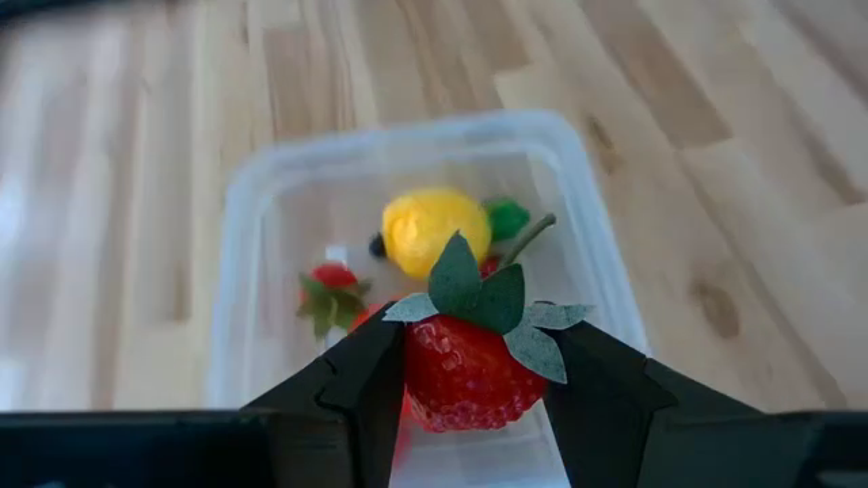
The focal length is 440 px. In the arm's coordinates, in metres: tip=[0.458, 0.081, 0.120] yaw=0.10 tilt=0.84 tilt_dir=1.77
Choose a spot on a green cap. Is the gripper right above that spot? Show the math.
Green cap: pixel (476, 288)
Where the gripper would land: (478, 324)
Error right in the image ≈ 0.000 m
Error up in the image ≈ 0.003 m
Image right, in the arm's axes = (cos(yaw), sin(yaw)) = (cos(0.10), sin(0.10)) = (0.995, 0.100)
Image up, in the arm's axes = (-sin(yaw), cos(yaw)) = (-0.100, 0.995)
Move = error right × image right + error up × image up = 0.000 × (0.995, 0.100) + 0.003 × (-0.100, 0.995) = (0.000, 0.003) m
New position = tip + move = (0.458, 0.081) + (0.000, 0.003) = (0.458, 0.084) m
Length of the move = √(0.000² + 0.003²) = 0.003 m
Lined up (within 0.02 m)? 0.003 < 0.02, so yes
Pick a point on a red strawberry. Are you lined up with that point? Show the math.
Red strawberry: pixel (468, 377)
Where the gripper would land: (478, 324)
Error right in the image ≈ -0.002 m
Error up in the image ≈ -0.016 m
Image right, in the arm's axes = (cos(yaw), sin(yaw)) = (cos(0.10), sin(0.10)) = (0.995, 0.100)
Image up, in the arm's axes = (-sin(yaw), cos(yaw)) = (-0.100, 0.995)
Move = error right × image right + error up × image up = -0.002 × (0.995, 0.100) + (-0.016) × (-0.100, 0.995) = (0.000, -0.016) m
New position = tip + move = (0.458, 0.081) + (0.000, -0.016) = (0.458, 0.065) m
Length of the move = √(0.000² + (-0.016)²) = 0.016 m
Lined up (within 0.02 m)? 0.016 < 0.02, so yes
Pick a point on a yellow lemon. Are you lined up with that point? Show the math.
Yellow lemon: pixel (436, 227)
Where the gripper would land: (478, 324)
Error right in the image ≈ -0.020 m
Error up in the image ≈ 0.074 m
Image right, in the arm's axes = (cos(yaw), sin(yaw)) = (cos(0.10), sin(0.10)) = (0.995, 0.100)
Image up, in the arm's axes = (-sin(yaw), cos(yaw)) = (-0.100, 0.995)
Move = error right × image right + error up × image up = -0.020 × (0.995, 0.100) + 0.074 × (-0.100, 0.995) = (-0.027, 0.072) m
New position = tip + move = (0.458, 0.081) + (-0.027, 0.072) = (0.431, 0.153) m
Length of the move = √((-0.027)² + 0.072²) = 0.077 m
Lined up (within 0.02 m)? 0.077 ≥ 0.02, so no
